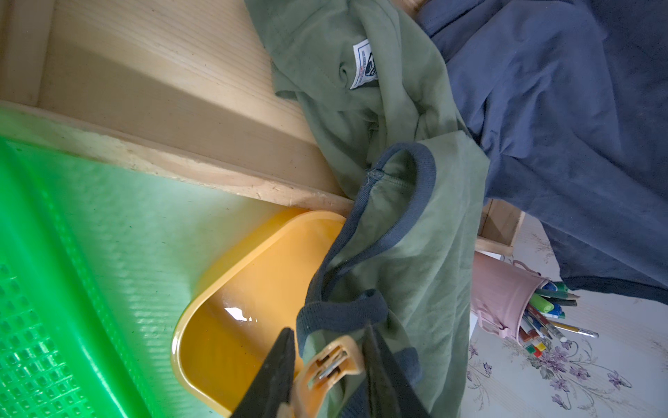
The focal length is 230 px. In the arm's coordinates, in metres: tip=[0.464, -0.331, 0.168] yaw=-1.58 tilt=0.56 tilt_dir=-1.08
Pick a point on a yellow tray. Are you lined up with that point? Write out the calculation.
Yellow tray: pixel (251, 289)
Going straight down, the gripper lands at: (330, 339)
Error right in the picture ~ -0.006 m
Error up in the picture ~ -0.056 m (as if seen from straight overhead; perspective puts the point's pixel above the landing spot)
Picture right, in the arm's axes = (cos(yaw), sin(yaw)) = (cos(-1.58), sin(-1.58)) = (-0.009, -1.000)
Picture up, in the arm's axes = (-sin(yaw), cos(yaw)) = (1.000, -0.009)
Move = error right * picture right + error up * picture up = -0.006 * (-0.009, -1.000) + (-0.056) * (1.000, -0.009) = (-0.056, 0.007) m
Goal = tip + move = (0.464, -0.331) + (-0.056, 0.007) = (0.408, -0.324) m
Distance to move = sqrt((-0.056)**2 + 0.007**2) = 0.056 m
Lined up (within 0.02 m)? 0.056 >= 0.02, so no
